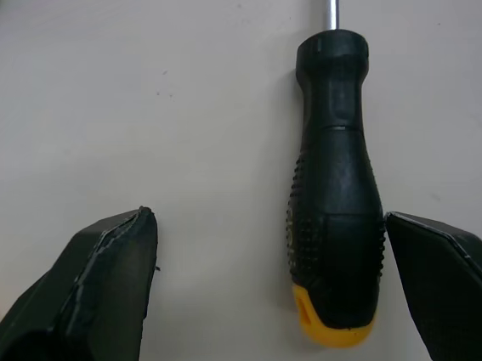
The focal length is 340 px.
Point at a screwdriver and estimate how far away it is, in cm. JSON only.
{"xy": [336, 222], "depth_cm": 8.6}
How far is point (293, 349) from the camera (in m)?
0.099
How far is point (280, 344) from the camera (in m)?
0.099
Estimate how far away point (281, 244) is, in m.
0.103
